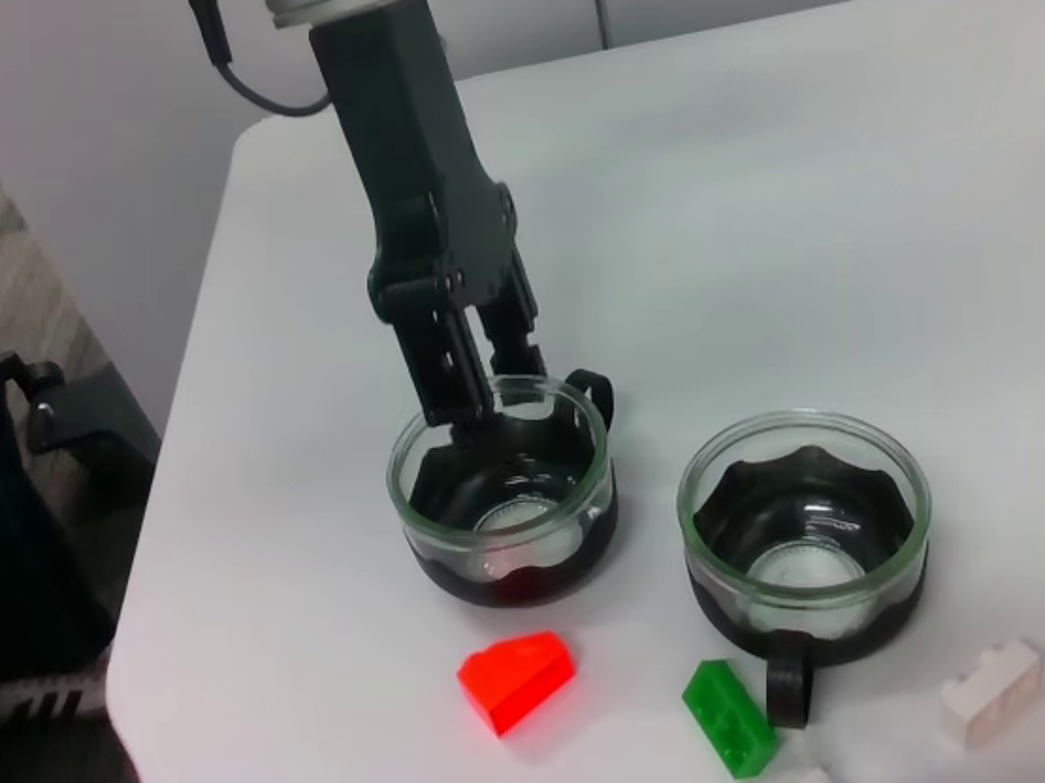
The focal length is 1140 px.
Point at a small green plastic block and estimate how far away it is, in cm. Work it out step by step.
Location: (737, 727)
Edges: (705, 735), (753, 702)
Apparent span = sqrt((753 - 705)^2 + (735 - 702)^2) = 58 px
Physical span ≈ 1.7 cm
Distance = focal length * physical span / apparent span = 1140 * 1.7 / 58 = 33.4 cm
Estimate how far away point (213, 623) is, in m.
0.408
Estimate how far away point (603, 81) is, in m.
0.645
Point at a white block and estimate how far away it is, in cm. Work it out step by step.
Location: (983, 699)
Edges: (948, 728), (1036, 652)
Apparent span = sqrt((1036 - 948)^2 + (728 - 652)^2) = 116 px
Physical span ≈ 3.4 cm
Distance = focal length * physical span / apparent span = 1140 * 3.4 / 116 = 33.4 cm
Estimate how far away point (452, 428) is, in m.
0.399
